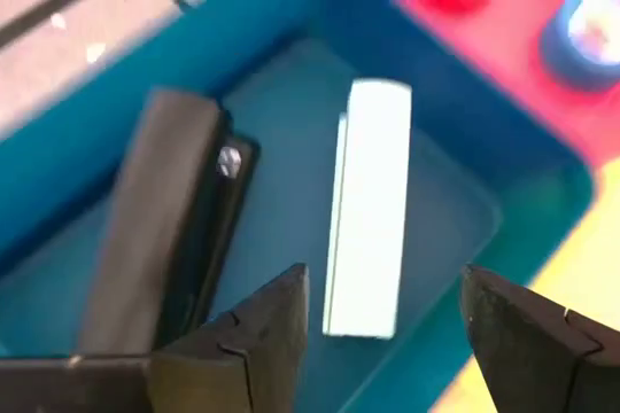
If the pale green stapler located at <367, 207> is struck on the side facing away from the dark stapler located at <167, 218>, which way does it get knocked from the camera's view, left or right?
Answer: left
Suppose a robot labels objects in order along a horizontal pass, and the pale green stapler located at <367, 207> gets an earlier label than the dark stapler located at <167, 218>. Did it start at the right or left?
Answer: right
